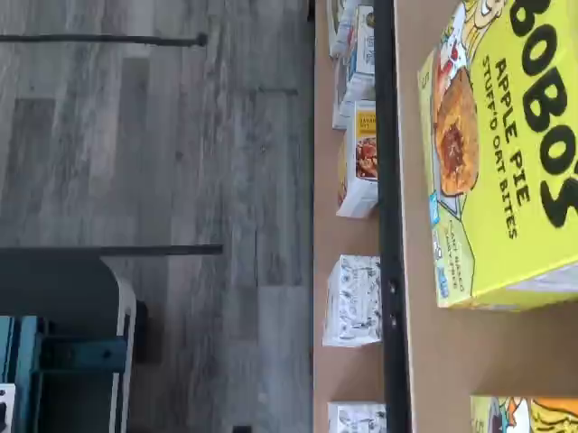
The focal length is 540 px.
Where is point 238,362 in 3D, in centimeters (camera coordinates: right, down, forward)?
(-10.4, 24.5, 98.5)

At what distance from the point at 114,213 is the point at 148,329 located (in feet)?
0.76

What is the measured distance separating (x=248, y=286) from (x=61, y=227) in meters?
0.38

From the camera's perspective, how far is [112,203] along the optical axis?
1052 mm

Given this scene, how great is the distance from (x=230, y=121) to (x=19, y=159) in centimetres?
41.9

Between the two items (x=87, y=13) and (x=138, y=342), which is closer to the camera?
(x=138, y=342)

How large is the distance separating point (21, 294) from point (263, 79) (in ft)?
2.05

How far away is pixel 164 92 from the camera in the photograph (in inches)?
44.09

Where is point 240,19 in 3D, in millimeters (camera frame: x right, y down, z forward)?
(-119, -440, 1163)

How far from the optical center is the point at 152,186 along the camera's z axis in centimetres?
107.0

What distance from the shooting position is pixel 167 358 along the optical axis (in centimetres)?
98.9

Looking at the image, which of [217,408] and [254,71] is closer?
[217,408]

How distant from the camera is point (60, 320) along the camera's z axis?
99.6cm

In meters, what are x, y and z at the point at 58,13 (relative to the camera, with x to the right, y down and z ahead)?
(-0.505, -0.450, 1.161)

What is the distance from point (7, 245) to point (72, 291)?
15.9 centimetres

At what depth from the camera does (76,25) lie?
3.788 feet

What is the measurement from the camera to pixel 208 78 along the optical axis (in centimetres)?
112.9

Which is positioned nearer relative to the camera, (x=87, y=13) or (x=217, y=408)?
(x=217, y=408)

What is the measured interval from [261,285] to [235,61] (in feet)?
1.55

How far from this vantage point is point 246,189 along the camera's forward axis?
1.07 meters

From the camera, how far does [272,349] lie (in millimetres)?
990
